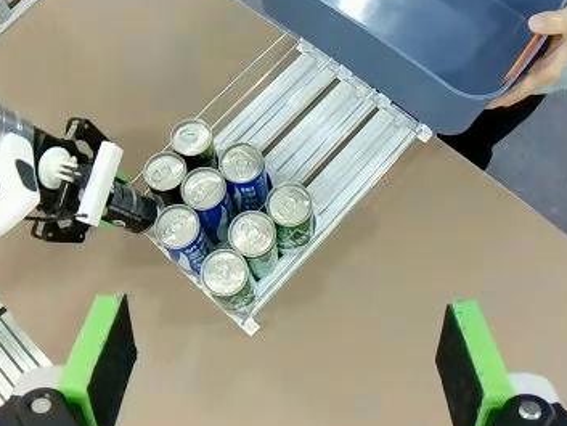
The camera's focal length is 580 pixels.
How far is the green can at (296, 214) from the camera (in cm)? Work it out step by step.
Actual size ≈ 4.6 cm
Opposite edges: (273, 221), (313, 210)
Size in the image = √((313 - 273)² + (221 - 210)²) = 41 px
Distance from the camera = focal length × actual size / size in the image = 580 × 4.6 / 41 = 65.1 cm
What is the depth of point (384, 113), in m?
0.825
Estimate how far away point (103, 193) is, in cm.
50.3
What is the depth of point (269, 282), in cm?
73.4
